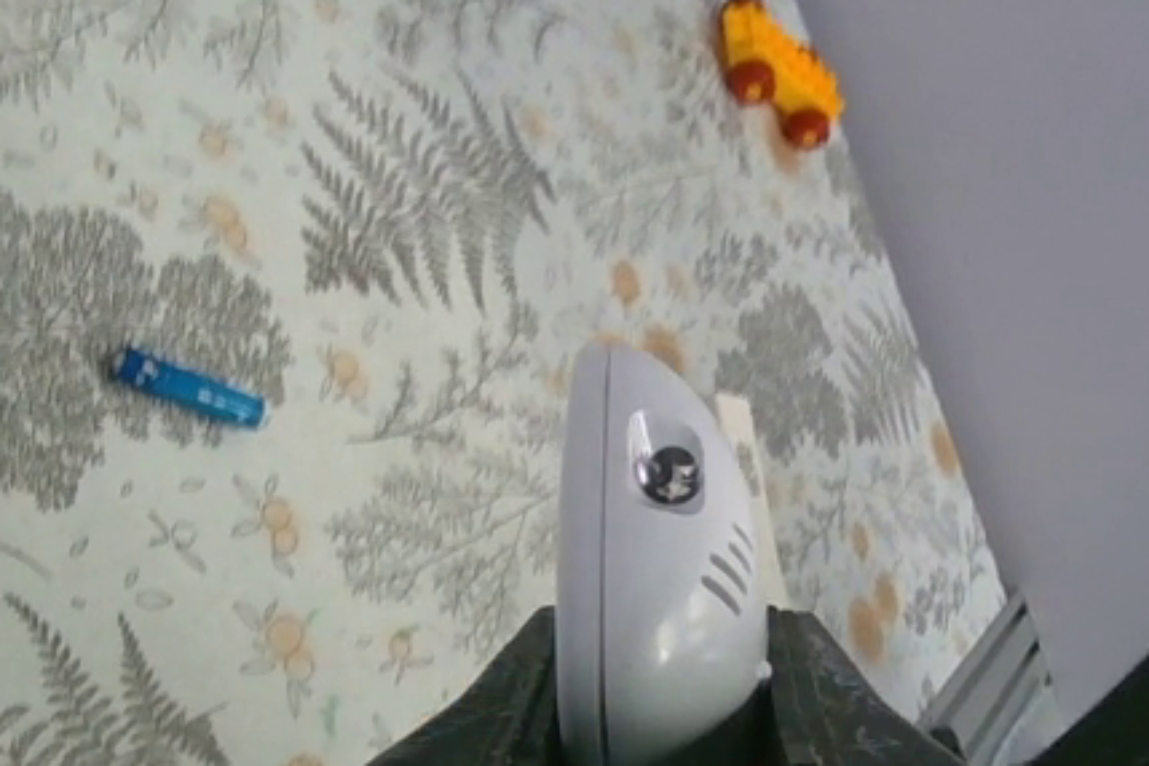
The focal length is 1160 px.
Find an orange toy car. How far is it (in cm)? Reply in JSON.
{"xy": [778, 76], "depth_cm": 68.1}
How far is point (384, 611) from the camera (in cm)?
36.7
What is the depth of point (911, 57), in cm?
80.1
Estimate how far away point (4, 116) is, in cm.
30.4
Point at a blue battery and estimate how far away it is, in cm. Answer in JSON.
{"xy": [172, 384], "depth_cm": 31.7}
